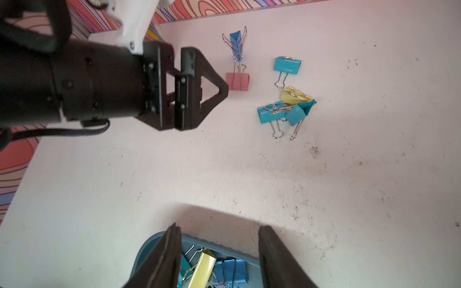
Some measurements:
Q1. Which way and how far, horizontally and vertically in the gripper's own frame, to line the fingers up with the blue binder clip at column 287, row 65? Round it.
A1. The gripper should go 13 centimetres right and 7 centimetres up.

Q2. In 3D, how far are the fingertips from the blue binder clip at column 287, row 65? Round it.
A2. Distance is 35 centimetres.

